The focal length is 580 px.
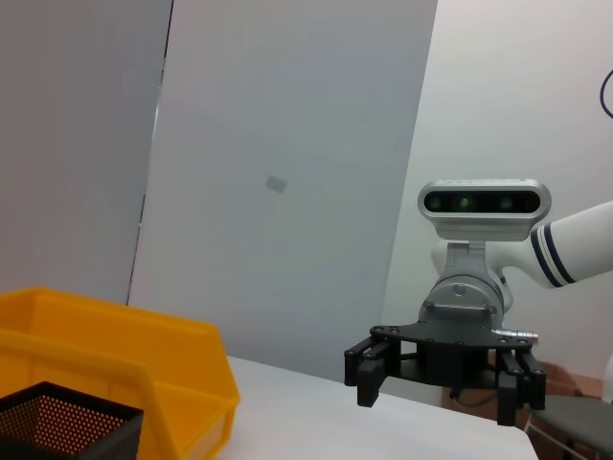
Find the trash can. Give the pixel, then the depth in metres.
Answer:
[116,364], 0.402 metres

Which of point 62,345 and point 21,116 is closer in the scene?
point 62,345

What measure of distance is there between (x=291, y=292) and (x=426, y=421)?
0.294 m

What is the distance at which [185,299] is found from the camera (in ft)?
3.029

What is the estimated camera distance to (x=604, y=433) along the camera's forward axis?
1.896 meters

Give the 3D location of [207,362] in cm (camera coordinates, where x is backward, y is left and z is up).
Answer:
(-52.7, 8.3, -11.7)

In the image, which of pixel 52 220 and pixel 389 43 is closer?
pixel 52 220

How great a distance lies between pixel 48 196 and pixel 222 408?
34.8cm

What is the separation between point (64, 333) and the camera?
54.9 cm

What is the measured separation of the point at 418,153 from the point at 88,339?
2.043 meters

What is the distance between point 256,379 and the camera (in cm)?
77.0

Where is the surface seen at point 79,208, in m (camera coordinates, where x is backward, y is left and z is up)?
(-0.749, 0.281, 0.031)

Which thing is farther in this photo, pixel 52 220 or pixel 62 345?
pixel 52 220

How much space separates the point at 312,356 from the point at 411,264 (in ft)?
5.715

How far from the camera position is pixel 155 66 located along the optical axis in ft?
2.889

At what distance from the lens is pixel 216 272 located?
3.023 ft

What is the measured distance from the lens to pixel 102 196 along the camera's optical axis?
796 mm

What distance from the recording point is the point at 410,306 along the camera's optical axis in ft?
8.585
